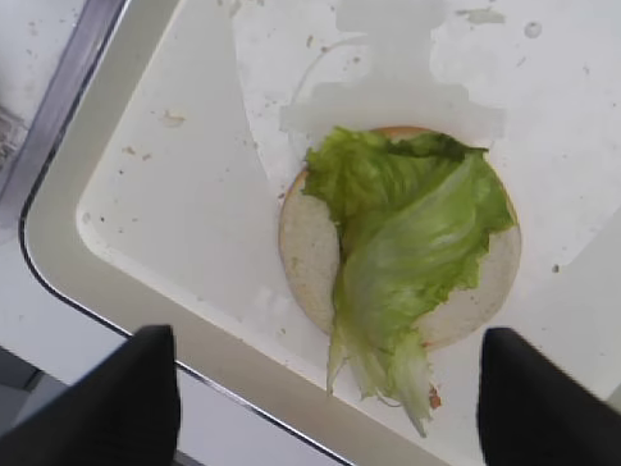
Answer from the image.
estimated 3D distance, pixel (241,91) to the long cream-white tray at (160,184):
0.05 m
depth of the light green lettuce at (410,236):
0.21 m
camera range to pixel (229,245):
0.26 m
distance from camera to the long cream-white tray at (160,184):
0.26 m
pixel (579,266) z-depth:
0.25 m
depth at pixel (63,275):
0.26 m
